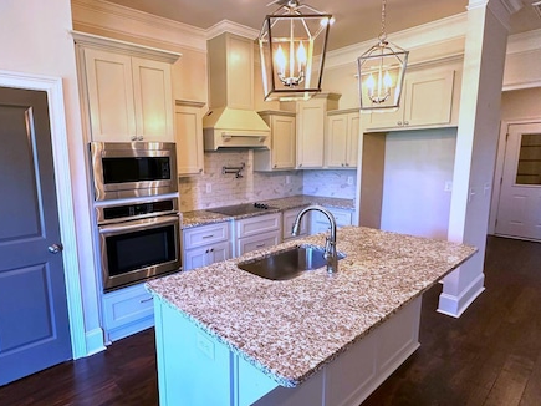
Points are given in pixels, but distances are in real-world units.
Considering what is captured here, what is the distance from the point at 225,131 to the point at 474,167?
93.3 inches

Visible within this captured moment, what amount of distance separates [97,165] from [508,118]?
651cm

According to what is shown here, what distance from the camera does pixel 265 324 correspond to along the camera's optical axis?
1.19m

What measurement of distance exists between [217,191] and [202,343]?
2.80 meters

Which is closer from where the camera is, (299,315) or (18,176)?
(299,315)

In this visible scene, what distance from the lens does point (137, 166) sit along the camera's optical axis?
2557mm

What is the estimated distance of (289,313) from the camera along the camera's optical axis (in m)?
1.29

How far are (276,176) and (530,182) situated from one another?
14.4 feet

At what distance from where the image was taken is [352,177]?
185 inches

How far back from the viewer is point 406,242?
235 cm

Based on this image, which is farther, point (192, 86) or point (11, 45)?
point (192, 86)

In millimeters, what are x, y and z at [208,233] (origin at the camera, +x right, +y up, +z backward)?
(-652, -312, -3229)

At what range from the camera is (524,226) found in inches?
246

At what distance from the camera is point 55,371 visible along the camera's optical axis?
6.91 ft

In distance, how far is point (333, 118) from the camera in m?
4.43

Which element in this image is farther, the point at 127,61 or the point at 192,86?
the point at 192,86

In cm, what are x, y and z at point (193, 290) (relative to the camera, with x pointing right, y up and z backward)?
(-36, -40, -144)

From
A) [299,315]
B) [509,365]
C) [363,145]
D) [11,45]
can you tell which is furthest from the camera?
[363,145]

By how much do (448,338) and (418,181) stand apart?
6.85 ft

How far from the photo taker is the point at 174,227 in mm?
2843

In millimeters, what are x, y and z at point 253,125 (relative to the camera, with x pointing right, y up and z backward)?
(-237, 901, -3825)

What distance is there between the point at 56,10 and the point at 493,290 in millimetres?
4835

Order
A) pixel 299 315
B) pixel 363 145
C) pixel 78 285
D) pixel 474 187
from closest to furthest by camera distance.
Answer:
pixel 299 315
pixel 78 285
pixel 474 187
pixel 363 145
